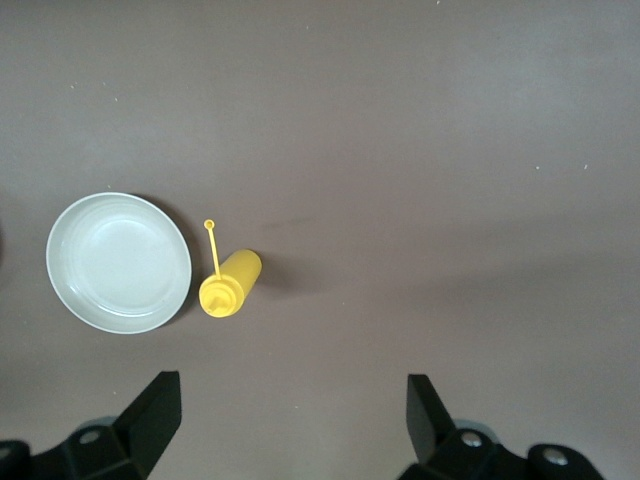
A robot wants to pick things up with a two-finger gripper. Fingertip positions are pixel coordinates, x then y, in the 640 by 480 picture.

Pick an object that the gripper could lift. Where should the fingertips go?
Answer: [[184, 290], [260, 274]]

